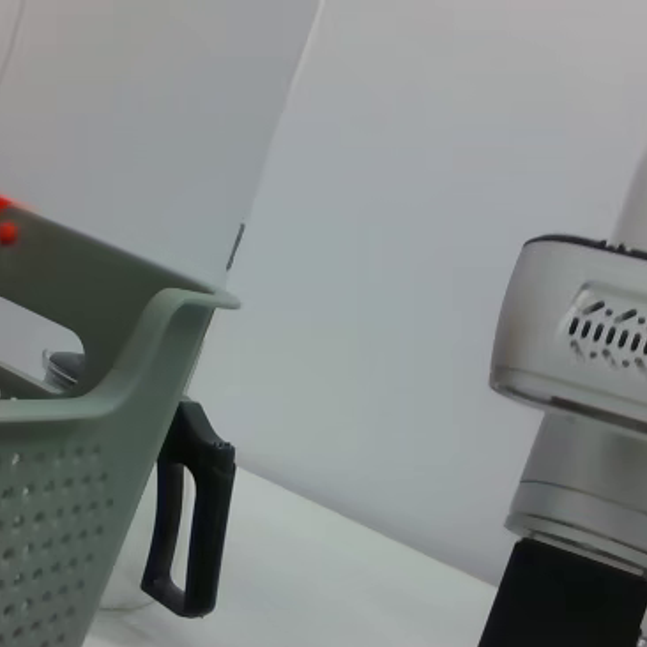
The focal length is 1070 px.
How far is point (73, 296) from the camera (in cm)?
41.8
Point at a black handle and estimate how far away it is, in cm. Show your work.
Location: (193, 446)
Edge pixels: (175, 611), (204, 412)
Size in the image = sqrt((204 - 175)^2 + (611 - 412)^2) = 201 px
Actual size: about 10.4 cm
Distance = focal length * actual size / size in the image = 1070 * 10.4 / 201 = 55.4 cm
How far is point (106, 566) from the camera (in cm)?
37.3
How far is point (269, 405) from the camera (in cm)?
98.5
